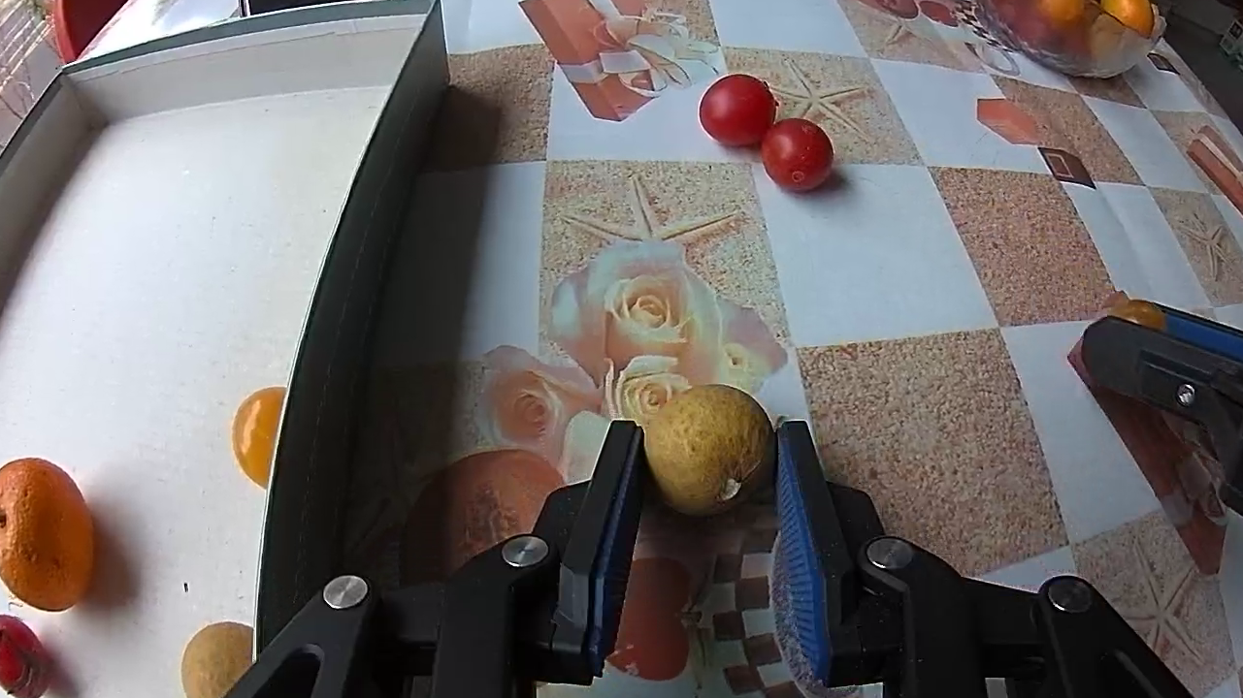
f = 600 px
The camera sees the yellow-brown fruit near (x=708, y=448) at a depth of 10.7 centimetres.
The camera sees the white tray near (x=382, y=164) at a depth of 13.4 centimetres.
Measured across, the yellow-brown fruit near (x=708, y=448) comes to 2.5 centimetres.
